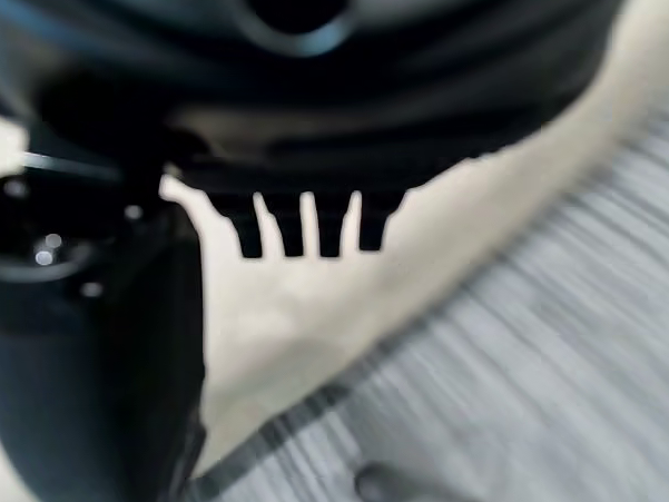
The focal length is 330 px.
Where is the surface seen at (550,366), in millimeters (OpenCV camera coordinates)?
(361, 194, 566)

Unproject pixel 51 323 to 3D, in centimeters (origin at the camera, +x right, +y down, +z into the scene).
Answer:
(-5.2, 1.3, 6.0)

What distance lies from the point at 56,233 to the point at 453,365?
61.9cm

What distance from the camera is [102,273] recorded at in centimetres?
6.2

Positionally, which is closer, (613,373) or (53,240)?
(53,240)

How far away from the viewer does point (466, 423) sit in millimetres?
547

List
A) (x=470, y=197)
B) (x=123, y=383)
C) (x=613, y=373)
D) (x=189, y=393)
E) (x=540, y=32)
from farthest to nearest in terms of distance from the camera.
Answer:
1. (x=613, y=373)
2. (x=470, y=197)
3. (x=189, y=393)
4. (x=123, y=383)
5. (x=540, y=32)

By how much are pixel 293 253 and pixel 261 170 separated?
0.06 metres

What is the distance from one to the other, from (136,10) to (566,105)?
7.5cm

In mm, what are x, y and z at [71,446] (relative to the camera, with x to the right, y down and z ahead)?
(-63, 47, 77)

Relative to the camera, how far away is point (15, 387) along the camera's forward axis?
6.6 cm

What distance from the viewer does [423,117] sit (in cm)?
5.7

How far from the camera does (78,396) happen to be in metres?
0.07

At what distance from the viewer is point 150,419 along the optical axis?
87 mm

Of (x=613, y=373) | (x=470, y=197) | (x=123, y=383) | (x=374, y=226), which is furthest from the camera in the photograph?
(x=613, y=373)

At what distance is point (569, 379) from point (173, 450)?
0.65 m

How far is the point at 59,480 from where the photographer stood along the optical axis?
0.08 m

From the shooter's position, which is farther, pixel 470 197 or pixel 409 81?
pixel 470 197

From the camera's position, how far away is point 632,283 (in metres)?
0.60

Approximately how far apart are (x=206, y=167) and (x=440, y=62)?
45 mm

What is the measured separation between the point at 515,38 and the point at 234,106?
0.04 metres

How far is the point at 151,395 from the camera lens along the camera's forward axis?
84 mm

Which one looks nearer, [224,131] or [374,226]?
[224,131]
